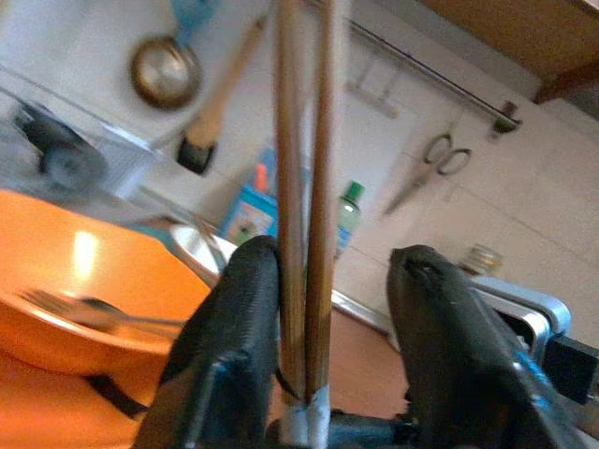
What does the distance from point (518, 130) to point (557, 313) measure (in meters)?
0.807

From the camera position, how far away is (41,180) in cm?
45.5

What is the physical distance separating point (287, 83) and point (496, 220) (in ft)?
2.963

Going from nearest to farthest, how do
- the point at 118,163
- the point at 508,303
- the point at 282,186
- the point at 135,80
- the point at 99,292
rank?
1. the point at 282,186
2. the point at 508,303
3. the point at 99,292
4. the point at 118,163
5. the point at 135,80

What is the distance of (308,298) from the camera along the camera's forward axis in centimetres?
9.4

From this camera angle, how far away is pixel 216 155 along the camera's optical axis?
2.560 feet

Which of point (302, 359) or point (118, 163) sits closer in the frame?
point (302, 359)

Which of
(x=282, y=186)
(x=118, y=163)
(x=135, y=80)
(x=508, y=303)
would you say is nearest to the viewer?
(x=282, y=186)

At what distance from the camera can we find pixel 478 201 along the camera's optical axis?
855 mm

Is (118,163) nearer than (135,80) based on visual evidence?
Yes

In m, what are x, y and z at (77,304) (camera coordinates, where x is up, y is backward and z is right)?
(-0.057, -0.274, -0.164)

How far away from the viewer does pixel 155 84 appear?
733mm

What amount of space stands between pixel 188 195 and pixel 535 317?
725mm

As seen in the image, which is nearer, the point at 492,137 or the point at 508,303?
the point at 508,303

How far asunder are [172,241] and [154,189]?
0.466 meters

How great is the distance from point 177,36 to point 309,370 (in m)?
0.788

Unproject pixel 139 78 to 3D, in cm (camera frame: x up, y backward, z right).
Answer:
(28.6, -72.7, -31.4)

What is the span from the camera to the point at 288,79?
81 millimetres

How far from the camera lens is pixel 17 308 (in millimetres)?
155

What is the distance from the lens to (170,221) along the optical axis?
743 millimetres

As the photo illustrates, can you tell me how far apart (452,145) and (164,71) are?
0.614 metres

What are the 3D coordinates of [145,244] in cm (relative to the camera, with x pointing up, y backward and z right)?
(-1.7, -34.0, -14.1)

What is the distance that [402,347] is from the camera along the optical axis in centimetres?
9.4
